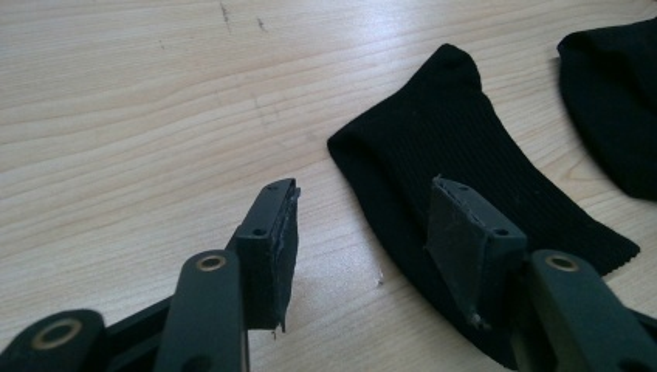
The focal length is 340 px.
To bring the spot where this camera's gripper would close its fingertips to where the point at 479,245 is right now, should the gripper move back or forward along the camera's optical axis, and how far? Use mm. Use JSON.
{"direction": "back", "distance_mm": 43}

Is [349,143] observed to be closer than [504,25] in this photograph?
Yes

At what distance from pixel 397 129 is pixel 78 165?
15.7cm

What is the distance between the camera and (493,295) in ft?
0.23

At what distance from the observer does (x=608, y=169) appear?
17.6 centimetres

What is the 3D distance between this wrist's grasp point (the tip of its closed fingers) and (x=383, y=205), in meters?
0.04

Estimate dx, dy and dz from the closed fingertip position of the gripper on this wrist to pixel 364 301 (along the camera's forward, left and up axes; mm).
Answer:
(22, -5, -39)

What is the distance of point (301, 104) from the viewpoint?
0.19 meters

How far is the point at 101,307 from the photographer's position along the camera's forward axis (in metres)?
0.13

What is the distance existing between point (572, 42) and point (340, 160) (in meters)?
0.18

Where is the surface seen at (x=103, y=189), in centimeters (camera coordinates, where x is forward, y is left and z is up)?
(15.3, 10.3, -0.2)

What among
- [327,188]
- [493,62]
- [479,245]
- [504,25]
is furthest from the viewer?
[504,25]

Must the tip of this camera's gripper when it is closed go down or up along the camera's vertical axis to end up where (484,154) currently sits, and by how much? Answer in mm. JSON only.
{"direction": "up", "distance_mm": 24}

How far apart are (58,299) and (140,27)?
17.0 centimetres

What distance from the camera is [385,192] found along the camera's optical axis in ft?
0.52

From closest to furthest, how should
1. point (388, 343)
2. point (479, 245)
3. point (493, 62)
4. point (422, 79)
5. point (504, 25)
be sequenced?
point (479, 245) → point (388, 343) → point (422, 79) → point (493, 62) → point (504, 25)

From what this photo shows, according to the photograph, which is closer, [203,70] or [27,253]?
[27,253]

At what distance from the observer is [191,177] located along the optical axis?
0.16 m

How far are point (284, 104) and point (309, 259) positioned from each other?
3.55 inches

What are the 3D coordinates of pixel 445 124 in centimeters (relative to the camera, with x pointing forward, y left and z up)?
(17.9, -6.2, 3.3)

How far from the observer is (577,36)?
21.3 cm

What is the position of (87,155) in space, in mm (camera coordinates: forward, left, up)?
(162, 117, 15)

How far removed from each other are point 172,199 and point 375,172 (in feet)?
0.31

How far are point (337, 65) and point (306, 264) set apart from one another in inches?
4.97

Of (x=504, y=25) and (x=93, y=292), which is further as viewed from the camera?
(x=504, y=25)

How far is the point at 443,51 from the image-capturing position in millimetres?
202

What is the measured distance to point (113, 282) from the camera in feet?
0.43
